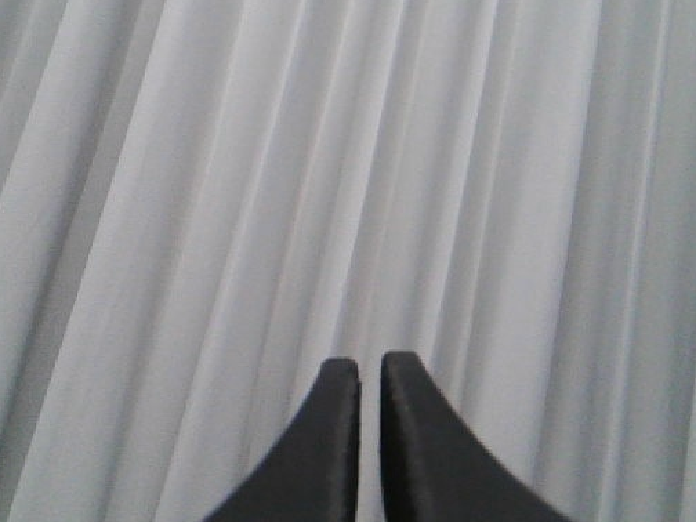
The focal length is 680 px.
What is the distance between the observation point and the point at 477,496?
0.249 ft

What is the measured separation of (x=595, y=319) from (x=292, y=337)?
40.4cm

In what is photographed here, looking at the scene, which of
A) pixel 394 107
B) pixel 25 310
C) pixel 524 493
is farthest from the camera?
pixel 394 107

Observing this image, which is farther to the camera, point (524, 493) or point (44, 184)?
point (44, 184)

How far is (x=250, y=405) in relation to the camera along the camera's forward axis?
32.73 inches

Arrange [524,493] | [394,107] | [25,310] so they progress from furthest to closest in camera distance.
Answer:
1. [394,107]
2. [25,310]
3. [524,493]

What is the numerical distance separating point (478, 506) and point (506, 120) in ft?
2.844

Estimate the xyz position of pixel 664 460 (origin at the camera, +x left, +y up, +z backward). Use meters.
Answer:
(-0.419, -0.263, -0.917)

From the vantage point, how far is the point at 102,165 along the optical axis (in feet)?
2.682

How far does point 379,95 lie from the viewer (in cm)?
85.3

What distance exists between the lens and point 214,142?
2.695 ft

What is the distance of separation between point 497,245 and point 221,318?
0.360 meters

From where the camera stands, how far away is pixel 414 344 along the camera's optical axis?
32.67 inches

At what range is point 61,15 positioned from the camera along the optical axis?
81.8 centimetres

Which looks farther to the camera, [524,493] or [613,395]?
[613,395]

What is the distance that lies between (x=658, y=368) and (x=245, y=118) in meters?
0.639

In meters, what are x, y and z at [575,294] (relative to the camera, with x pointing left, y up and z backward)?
(-0.302, -0.045, -0.909)

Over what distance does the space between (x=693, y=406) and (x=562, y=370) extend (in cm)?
17.7

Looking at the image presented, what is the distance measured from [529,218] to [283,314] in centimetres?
34.1

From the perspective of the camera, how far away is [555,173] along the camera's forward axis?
893 mm

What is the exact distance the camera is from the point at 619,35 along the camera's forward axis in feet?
3.141

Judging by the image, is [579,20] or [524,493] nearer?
[524,493]

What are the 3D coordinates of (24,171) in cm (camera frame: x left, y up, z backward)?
(36.0, 10.0, -77.4)
